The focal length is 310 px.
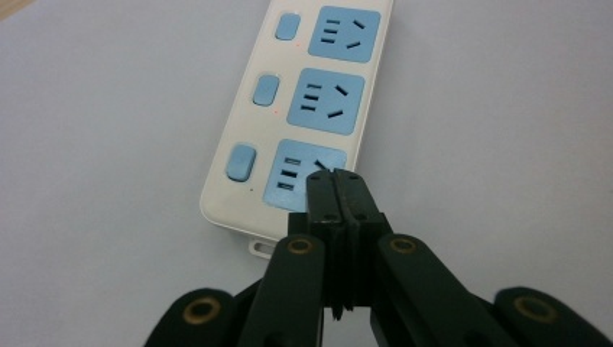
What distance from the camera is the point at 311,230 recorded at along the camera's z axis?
0.081 meters

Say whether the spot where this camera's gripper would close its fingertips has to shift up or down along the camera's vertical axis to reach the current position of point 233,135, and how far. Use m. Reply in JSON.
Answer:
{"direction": "up", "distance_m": 0.028}

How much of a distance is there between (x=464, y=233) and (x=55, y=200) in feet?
0.807

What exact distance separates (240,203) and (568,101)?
0.626 ft

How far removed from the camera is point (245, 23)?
0.222 meters

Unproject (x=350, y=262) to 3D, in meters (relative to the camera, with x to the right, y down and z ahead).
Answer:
(0.011, 0.023, 0.080)

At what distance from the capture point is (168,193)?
0.191 metres

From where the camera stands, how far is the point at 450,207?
168mm

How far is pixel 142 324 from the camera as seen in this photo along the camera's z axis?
0.169m

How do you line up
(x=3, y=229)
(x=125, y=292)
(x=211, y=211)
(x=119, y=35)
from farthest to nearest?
(x=119, y=35), (x=3, y=229), (x=125, y=292), (x=211, y=211)

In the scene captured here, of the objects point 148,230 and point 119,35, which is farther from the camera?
point 119,35

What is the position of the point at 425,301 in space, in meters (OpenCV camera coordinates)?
(0.021, 0.023, 0.055)

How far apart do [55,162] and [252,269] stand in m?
0.154

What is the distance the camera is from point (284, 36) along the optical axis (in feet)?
0.580

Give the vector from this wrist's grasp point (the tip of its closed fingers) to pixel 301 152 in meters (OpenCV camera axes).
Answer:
(-0.012, -0.018, 0.041)

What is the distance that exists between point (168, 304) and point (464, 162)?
18.1 cm

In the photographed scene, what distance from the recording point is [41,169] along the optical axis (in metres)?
0.207

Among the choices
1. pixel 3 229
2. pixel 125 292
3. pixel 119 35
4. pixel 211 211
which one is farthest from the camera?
pixel 119 35

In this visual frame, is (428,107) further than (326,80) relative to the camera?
Yes

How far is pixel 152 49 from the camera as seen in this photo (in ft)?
0.742

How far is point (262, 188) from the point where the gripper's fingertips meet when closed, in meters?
0.050

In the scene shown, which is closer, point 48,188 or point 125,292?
point 125,292

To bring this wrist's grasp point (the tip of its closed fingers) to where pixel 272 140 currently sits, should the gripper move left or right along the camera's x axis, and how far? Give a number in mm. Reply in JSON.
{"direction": "left", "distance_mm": 27}

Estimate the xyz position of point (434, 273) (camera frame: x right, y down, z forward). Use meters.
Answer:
(0.026, 0.020, 0.063)

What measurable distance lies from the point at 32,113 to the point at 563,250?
340mm

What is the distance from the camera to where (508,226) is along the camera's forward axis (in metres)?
0.161

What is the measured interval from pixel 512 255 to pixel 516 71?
108mm
